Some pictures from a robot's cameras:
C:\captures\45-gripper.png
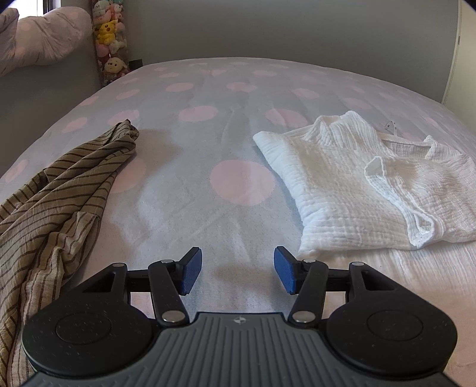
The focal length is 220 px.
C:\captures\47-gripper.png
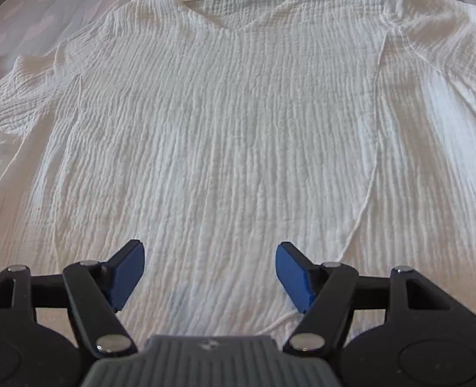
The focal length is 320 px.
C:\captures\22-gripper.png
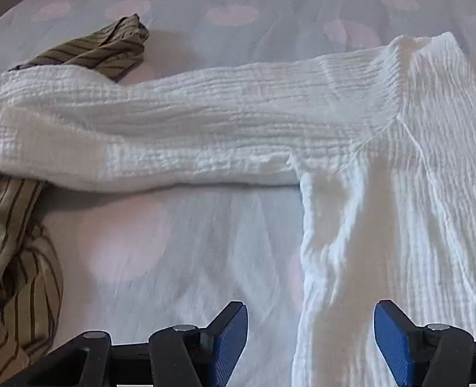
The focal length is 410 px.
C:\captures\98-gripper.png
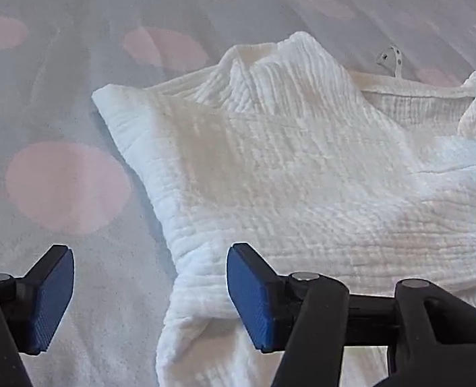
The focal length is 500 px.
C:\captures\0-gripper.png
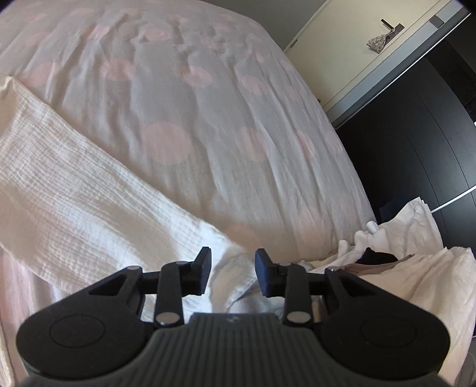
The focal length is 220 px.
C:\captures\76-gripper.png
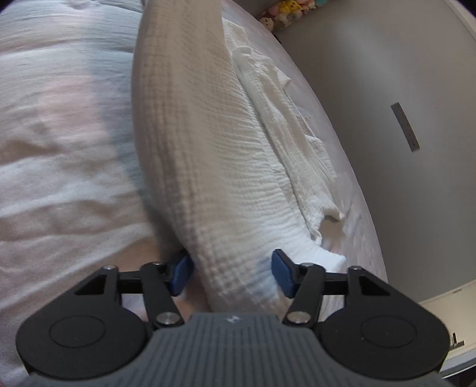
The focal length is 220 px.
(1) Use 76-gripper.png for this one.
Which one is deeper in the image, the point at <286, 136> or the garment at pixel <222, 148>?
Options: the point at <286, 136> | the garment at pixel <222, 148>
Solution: the point at <286, 136>
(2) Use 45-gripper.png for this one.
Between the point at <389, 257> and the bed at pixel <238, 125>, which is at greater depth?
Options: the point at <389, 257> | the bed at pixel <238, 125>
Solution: the bed at pixel <238, 125>
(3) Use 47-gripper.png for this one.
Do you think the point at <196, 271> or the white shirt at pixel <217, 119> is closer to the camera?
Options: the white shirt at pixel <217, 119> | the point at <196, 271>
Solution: the point at <196, 271>
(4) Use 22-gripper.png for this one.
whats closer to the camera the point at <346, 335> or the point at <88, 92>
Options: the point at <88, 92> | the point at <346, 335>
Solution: the point at <346, 335>
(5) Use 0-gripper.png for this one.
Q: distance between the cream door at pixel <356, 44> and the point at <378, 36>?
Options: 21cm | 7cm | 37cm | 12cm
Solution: 21cm
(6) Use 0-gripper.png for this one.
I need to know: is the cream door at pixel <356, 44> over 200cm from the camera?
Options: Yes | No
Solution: No
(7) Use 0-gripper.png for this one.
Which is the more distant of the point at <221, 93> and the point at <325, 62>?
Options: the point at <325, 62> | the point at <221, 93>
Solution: the point at <325, 62>
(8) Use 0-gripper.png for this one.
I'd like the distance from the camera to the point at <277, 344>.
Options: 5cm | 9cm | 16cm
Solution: 5cm
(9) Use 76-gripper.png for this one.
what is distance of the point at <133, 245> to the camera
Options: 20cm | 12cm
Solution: 12cm
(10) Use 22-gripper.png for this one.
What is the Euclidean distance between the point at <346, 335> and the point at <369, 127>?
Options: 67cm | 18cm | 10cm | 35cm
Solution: 18cm
